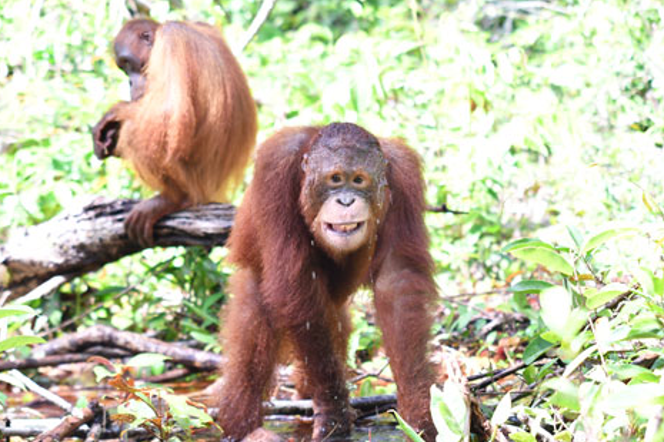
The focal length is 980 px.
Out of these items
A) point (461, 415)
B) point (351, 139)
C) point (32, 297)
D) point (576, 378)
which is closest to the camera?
point (461, 415)

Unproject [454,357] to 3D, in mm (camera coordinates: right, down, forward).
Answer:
(333, 370, 2668)

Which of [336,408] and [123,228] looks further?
[123,228]

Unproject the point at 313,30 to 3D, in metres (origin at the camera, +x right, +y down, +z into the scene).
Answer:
(-0.15, -1.49, 7.64)

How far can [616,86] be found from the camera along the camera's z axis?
18.9 feet

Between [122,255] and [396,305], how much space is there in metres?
2.15

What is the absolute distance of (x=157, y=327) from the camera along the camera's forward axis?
18.1 feet

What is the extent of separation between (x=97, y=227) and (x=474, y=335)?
2030 millimetres

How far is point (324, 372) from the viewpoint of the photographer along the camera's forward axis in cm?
376

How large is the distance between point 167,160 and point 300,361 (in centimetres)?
177

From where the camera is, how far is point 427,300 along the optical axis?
357 centimetres

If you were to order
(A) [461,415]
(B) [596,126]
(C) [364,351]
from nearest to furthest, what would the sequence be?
(A) [461,415] < (C) [364,351] < (B) [596,126]

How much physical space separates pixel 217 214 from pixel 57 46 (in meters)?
1.76

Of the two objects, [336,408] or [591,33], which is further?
[591,33]

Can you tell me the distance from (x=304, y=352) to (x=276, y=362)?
7.6 inches

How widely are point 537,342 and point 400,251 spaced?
3.21ft

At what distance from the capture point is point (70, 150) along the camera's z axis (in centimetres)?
588

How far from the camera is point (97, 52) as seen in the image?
639cm

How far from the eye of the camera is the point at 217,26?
5993mm

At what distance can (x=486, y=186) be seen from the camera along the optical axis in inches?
216

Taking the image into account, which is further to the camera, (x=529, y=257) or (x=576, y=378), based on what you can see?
(x=576, y=378)

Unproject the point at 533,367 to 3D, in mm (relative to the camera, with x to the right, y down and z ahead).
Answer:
(605, 440, 2958)

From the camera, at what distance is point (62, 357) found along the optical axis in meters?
4.76
